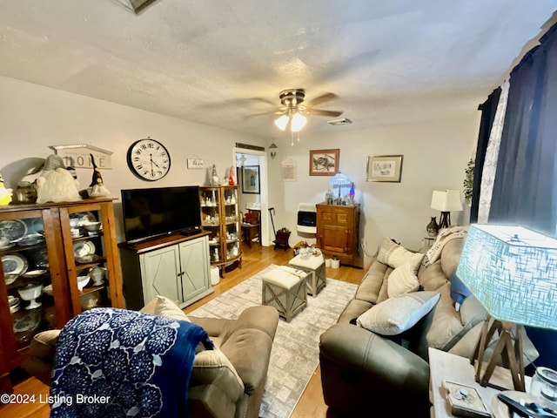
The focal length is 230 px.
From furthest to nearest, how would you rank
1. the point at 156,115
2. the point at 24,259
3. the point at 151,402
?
the point at 156,115 → the point at 24,259 → the point at 151,402

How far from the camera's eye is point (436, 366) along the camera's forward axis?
109cm

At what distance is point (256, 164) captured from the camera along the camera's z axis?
5.22m

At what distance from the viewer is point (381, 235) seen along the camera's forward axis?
13.2ft

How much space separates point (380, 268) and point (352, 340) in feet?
5.40

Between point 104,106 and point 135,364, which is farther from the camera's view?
point 104,106

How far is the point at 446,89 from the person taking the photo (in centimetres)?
212

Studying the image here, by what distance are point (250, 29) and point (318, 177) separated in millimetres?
3440

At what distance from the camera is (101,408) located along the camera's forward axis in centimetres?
87

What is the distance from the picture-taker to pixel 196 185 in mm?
3273

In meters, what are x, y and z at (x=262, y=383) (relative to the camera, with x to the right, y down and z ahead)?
(-0.09, 0.94, 1.23)

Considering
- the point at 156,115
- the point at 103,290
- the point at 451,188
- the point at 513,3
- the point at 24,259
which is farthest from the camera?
the point at 451,188

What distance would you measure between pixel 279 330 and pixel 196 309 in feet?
3.69

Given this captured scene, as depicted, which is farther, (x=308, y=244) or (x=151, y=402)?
(x=308, y=244)

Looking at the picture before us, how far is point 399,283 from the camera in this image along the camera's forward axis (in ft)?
6.59

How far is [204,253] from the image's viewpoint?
310 cm

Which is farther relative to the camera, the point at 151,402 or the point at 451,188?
the point at 451,188

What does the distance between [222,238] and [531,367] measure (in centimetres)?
329

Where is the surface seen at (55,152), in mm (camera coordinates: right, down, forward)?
(-2030, -511, 2074)

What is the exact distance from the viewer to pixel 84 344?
0.88 metres

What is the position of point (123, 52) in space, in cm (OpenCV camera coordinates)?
(-99, -100, 146)

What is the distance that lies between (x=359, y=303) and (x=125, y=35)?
2544mm

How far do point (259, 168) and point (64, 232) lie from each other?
360 cm
